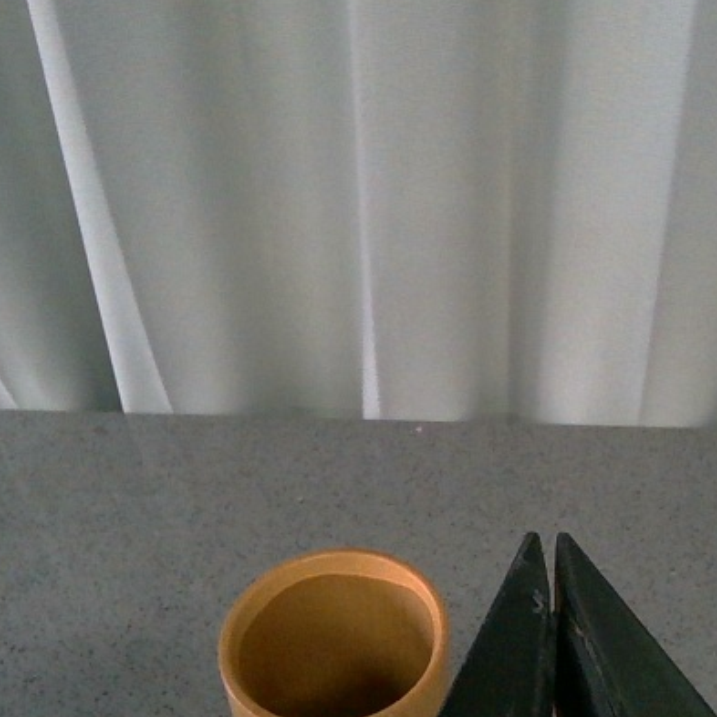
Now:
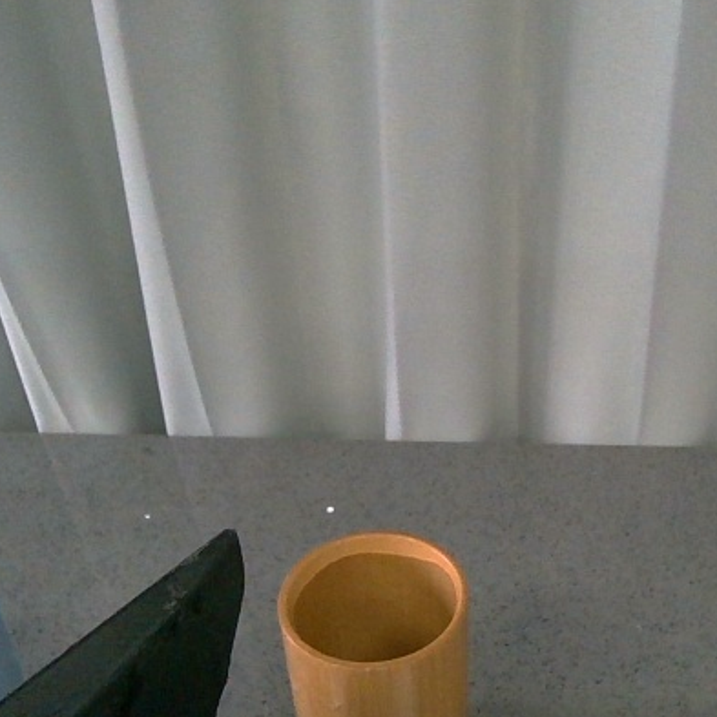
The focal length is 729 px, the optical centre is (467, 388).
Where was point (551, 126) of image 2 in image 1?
[550, 68]
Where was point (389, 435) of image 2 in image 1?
[367, 412]
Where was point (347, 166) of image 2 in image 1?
[316, 113]
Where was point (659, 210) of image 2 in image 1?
[670, 167]
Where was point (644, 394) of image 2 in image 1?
[647, 372]
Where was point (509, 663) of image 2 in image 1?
hidden
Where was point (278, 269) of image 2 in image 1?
[240, 229]
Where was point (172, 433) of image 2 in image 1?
[128, 410]
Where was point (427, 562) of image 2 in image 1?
[401, 587]
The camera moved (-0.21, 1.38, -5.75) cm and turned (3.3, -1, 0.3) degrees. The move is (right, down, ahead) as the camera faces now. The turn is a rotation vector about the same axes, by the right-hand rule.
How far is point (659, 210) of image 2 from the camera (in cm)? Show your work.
Match in image 1: (670, 167)
Lens distortion: small
Corrected for the turn = (670, 167) rotated by (-3.3, 1, -0.3) degrees = (679, 210)
Shift in x = 679 - 659 = 20 px
Pixels from centre = 679 - 467 = 212 px
Depth = (focal length · move right - pixels from centre · move ahead) / shift = (729 · (-0.21) - 212 · (-5.75)) / 20 = (-153.09 - (-1219)) / 20 = 1065.91 / 20 = 53.3 cm
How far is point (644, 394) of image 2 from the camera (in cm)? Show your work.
Match in image 1: (647, 372)
Lens distortion: small
Corrected for the turn = (647, 372) rotated by (-3.3, 1, -0.3) degrees = (661, 413)
Shift in y = 413 - 394 = 19 px
Pixels from centre = 413 - 388 = 25 px
Depth = (focal length · move down - pixels from centre · move ahead) / shift = (729 · 1.38 - 25 · (-5.75)) / 19 = (1006.02 - (-143.75)) / 19 = 1149.77 / 19 = 60.5 cm
